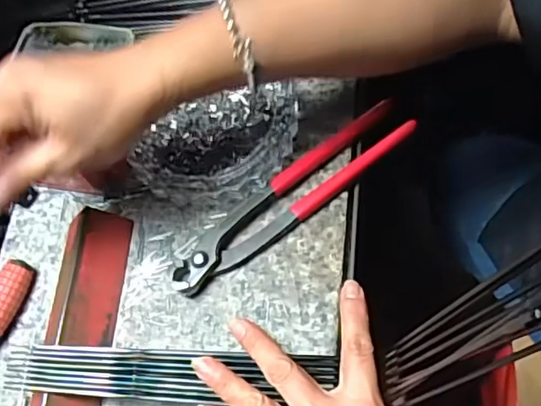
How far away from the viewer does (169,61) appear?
0.322m

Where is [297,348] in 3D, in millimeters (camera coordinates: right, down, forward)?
(17, 93, 368)

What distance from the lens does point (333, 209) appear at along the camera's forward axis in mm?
412

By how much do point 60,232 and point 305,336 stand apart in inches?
8.14

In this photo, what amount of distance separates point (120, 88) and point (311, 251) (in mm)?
163

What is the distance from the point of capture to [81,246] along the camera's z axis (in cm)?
41.2

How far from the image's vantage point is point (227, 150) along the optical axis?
0.436m

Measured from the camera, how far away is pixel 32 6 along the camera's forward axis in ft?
1.674

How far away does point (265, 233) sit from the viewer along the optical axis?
404 mm

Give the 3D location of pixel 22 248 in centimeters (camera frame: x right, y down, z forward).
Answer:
(-19.1, 3.6, 44.9)

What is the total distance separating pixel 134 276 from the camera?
1.360 feet

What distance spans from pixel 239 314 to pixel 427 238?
0.460 metres

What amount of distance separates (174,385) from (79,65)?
0.635 feet

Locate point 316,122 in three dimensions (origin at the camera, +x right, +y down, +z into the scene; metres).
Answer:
(0.033, -0.058, 0.447)

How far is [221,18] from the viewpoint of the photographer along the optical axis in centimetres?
32.7

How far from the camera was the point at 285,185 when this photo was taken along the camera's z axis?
1.360ft
